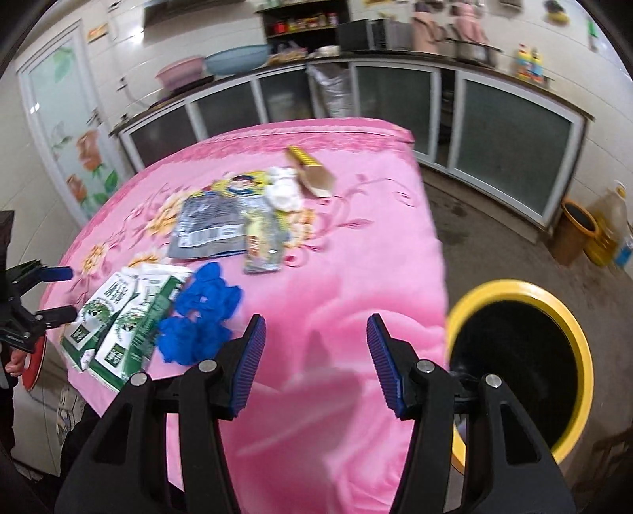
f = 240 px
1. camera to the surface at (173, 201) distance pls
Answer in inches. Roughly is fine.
About 17 inches from the camera.
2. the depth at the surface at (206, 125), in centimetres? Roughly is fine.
Roughly 131 centimetres from the viewpoint.
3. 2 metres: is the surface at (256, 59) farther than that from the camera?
No
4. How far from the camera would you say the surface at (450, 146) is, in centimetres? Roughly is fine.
I'd estimate 102 centimetres.
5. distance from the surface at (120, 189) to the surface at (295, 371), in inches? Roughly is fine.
roughly 30 inches
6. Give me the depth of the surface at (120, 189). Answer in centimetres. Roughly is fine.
Approximately 56 centimetres.
